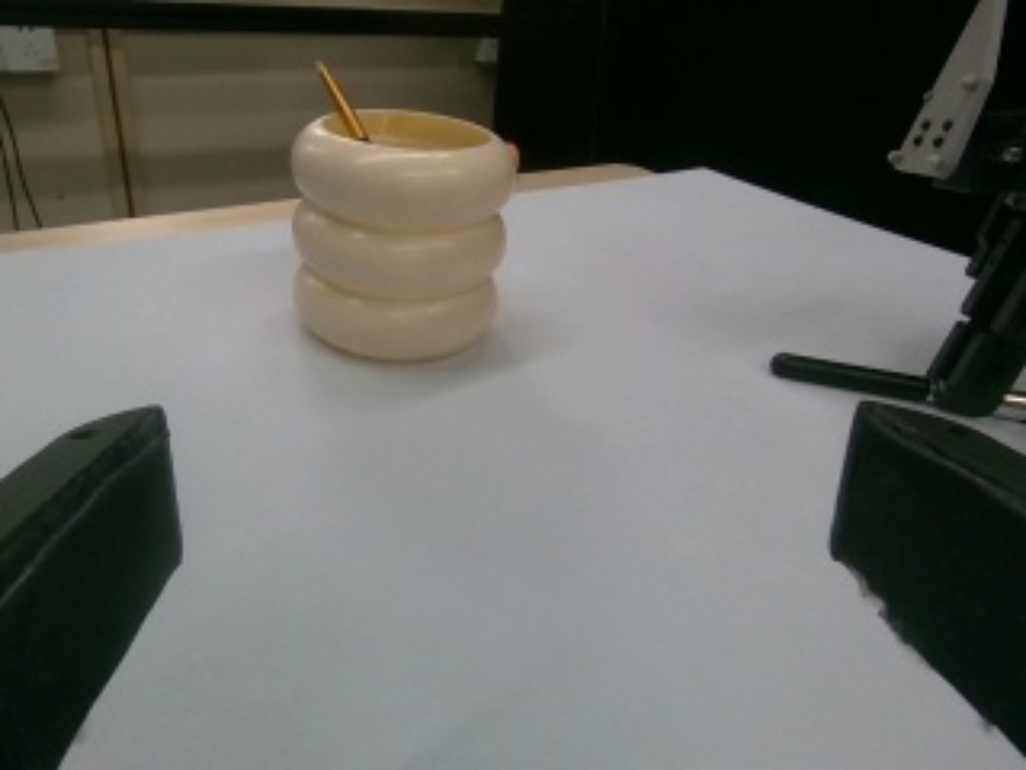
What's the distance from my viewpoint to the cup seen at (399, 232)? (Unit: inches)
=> 11.7 in
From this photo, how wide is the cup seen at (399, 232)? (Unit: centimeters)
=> 9.7 cm
